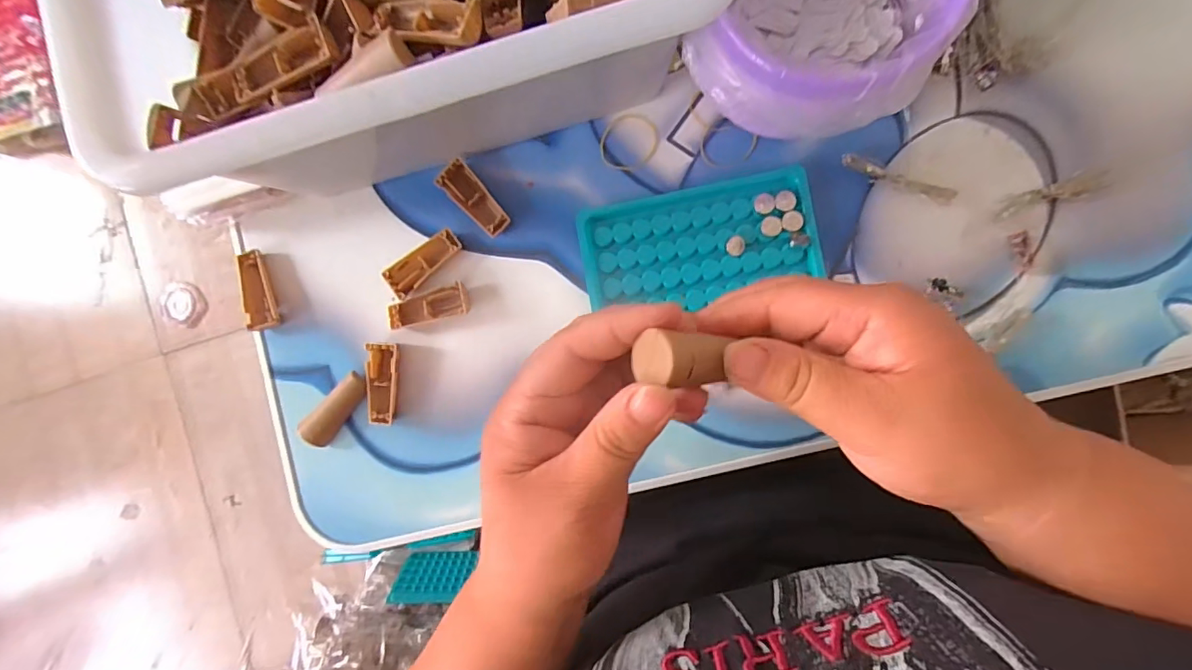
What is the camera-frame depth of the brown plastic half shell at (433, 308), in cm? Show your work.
Edges: (388, 315), (468, 296)
Actual size across the line of sight ≈ 5.0 cm
Size in pixels = √((468 − 388)² + (315 − 296)²) = 82 px
Focal length ≈ 500 px
Depth = focal length × actual size / size in pixels = 500 × 5.0 / 82 = 30.5 cm
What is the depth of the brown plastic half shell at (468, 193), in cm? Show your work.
Edges: (444, 167), (506, 229)
Actual size across the line of sight ≈ 5.2 cm
Size in pixels = √((506 − 444)² + (229 − 167)²) = 88 px
Depth = focal length × actual size / size in pixels = 500 × 5.2 / 88 = 29.5 cm
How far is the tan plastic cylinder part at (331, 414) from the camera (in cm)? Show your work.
Edges: (364, 377), (302, 440)
Actual size across the line of sight ≈ 5.4 cm
Size in pixels = √((364 − 302)² + (440 − 377)²) = 88 px
Depth = focal length × actual size / size in pixels = 500 × 5.4 / 88 = 30.7 cm
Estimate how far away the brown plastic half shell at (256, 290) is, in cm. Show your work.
Edges: (246, 251), (266, 328)
Actual size across the line of sight ≈ 5.1 cm
Size in pixels = √((266 − 246)² + (328 − 251)²) = 80 px
Depth = focal length × actual size / size in pixels = 500 × 5.1 / 80 = 31.9 cm
